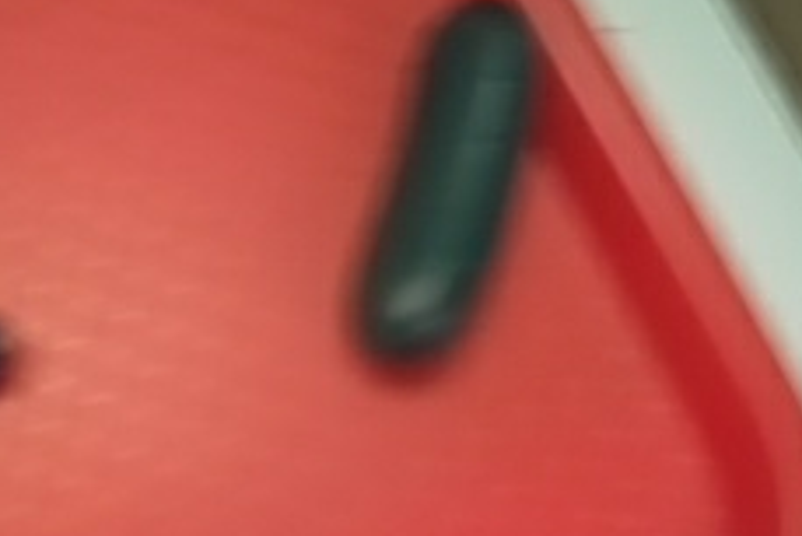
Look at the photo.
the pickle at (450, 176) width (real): 2.2 cm
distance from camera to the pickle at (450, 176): 20.7 cm
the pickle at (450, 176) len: 6.9 cm
